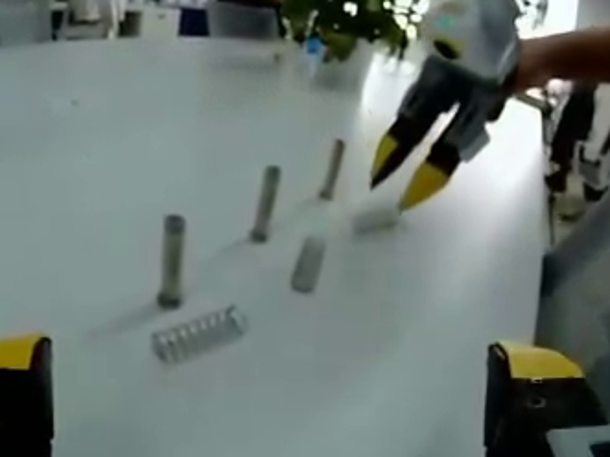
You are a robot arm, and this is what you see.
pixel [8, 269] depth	0.200 m
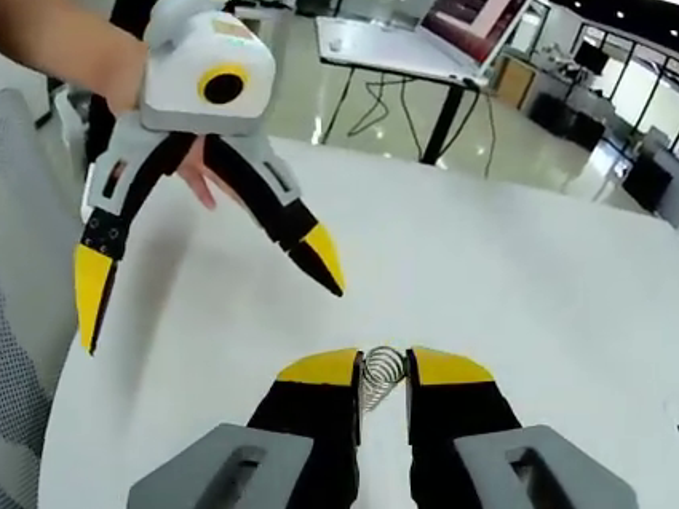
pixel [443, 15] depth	0.554 m
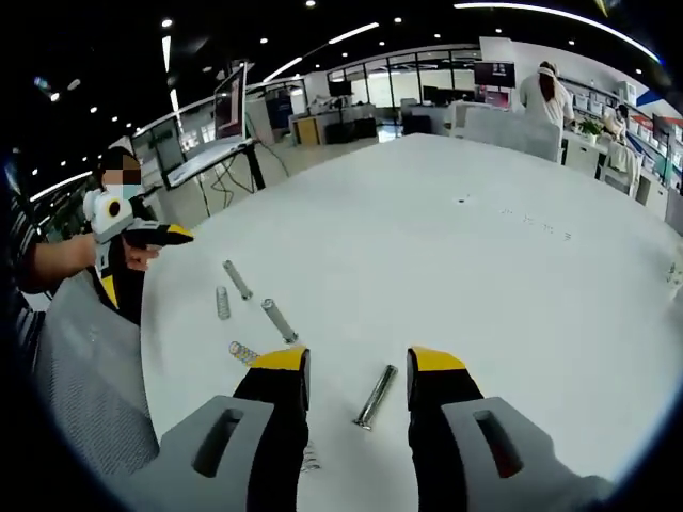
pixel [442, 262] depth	0.268 m
